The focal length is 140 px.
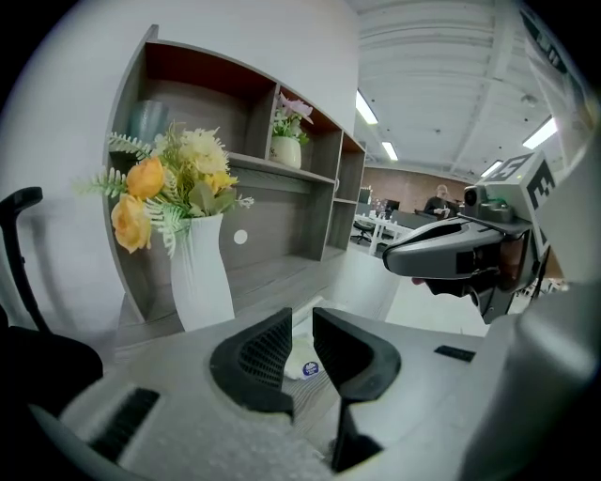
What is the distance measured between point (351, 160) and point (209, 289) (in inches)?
31.57

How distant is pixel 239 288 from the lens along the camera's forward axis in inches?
14.48

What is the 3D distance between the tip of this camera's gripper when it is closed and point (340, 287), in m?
0.367

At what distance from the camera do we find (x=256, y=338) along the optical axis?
0.221 ft

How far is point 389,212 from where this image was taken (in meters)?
3.830

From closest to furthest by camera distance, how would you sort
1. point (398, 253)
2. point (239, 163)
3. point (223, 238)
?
point (398, 253) → point (239, 163) → point (223, 238)

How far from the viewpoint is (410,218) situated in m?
1.987

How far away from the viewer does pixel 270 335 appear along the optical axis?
7.7 cm

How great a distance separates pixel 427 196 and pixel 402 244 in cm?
528.2

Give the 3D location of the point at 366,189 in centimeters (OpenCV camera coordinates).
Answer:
(124.8, -96.5, 246.7)

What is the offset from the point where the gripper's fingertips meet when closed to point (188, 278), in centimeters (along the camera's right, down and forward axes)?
(-14.0, -0.8, 2.8)

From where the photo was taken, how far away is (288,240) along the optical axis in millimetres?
605

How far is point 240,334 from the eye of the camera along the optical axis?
67 mm

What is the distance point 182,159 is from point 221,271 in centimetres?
14.7

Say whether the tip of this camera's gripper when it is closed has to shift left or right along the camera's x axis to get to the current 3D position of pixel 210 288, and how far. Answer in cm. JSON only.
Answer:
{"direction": "left", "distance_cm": 12.5}

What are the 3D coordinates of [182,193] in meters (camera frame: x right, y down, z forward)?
(-0.118, -0.046, 0.114)

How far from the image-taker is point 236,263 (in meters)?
0.454

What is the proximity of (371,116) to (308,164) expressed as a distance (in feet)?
7.145

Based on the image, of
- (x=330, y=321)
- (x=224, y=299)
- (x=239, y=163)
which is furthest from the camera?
(x=239, y=163)

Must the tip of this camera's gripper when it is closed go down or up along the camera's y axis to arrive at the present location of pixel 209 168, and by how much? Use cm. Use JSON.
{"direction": "up", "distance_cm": 12.9}

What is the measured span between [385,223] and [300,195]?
2.165 m

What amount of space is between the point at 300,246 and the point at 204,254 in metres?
0.528

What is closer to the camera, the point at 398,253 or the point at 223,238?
the point at 398,253

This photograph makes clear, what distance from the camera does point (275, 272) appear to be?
476 mm

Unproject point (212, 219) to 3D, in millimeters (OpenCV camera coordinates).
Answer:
(-99, -23, 144)

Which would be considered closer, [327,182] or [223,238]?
[223,238]

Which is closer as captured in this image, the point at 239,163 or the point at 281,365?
the point at 281,365
